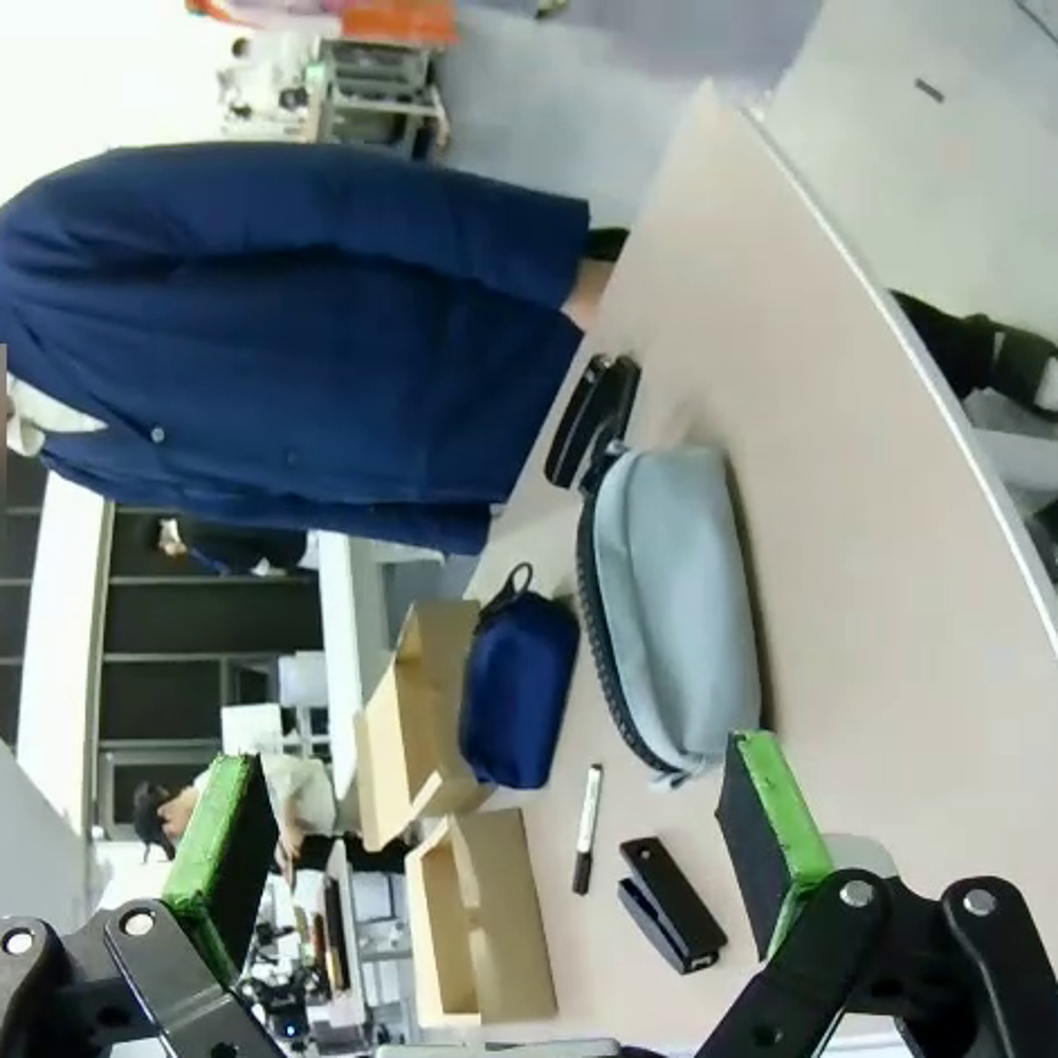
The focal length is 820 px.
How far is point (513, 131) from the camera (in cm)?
295.1
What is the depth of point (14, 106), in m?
3.29
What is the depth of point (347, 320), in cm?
77.5
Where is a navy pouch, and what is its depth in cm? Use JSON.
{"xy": [515, 686], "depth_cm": 78.1}
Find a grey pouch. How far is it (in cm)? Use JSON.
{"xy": [672, 605], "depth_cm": 50.4}
